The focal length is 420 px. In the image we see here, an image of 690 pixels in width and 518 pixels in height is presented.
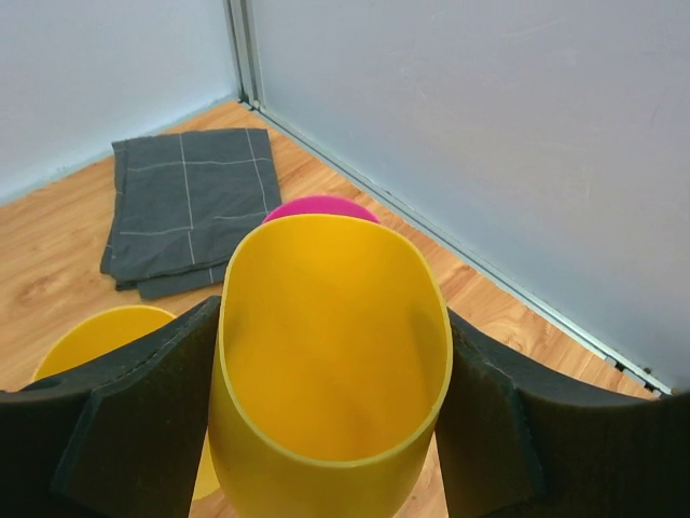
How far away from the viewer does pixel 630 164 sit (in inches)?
13.79

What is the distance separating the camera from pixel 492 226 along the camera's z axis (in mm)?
499

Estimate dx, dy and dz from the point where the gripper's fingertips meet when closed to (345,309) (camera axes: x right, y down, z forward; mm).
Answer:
(8, 1, 14)

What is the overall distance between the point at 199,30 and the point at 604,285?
616 mm

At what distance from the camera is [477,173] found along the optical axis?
1.548ft

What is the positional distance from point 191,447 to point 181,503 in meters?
0.013

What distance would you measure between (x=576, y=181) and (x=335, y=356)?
334mm

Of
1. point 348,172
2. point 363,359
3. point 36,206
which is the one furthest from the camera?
point 348,172

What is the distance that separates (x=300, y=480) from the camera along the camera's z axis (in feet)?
0.304

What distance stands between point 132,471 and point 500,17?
0.415 meters

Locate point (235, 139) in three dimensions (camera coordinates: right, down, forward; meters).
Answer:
(-0.141, -0.154, 0.555)

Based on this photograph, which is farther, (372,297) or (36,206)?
(36,206)

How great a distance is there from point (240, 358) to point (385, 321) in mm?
54

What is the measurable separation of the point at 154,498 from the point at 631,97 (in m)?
0.395

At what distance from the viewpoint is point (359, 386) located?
169 millimetres

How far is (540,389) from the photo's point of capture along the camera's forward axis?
0.240 ft

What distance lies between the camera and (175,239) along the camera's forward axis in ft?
1.473

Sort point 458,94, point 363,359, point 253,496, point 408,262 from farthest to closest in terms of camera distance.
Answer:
1. point 458,94
2. point 363,359
3. point 408,262
4. point 253,496

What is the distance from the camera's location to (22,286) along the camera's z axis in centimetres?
43.8

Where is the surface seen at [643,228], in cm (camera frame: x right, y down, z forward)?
(27.0, -2.5, 37.2)

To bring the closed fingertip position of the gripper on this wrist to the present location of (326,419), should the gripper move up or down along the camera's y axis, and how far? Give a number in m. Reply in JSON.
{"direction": "down", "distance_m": 0.048}

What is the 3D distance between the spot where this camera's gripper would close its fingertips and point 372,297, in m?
0.020

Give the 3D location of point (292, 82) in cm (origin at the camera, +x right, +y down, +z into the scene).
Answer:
(-7.4, -26.1, 62.9)

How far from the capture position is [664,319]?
1.328ft

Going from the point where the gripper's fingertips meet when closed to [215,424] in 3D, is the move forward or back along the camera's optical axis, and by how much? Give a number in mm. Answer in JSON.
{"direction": "back", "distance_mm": 36}

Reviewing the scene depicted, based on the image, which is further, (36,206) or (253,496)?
(36,206)
